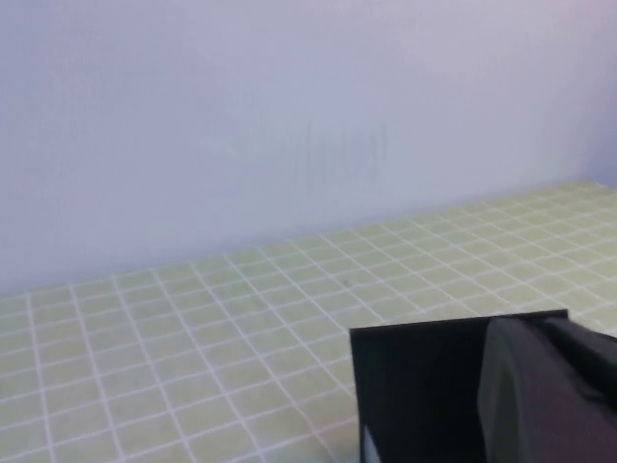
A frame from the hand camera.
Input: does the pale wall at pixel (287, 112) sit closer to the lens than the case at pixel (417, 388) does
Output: no
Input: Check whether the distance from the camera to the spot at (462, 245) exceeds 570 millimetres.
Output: yes
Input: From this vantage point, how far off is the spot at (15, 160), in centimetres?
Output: 66.9 centimetres
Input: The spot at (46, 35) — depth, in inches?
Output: 24.9 inches
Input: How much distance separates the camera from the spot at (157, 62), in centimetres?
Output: 69.1 centimetres
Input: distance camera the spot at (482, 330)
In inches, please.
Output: 17.6 inches
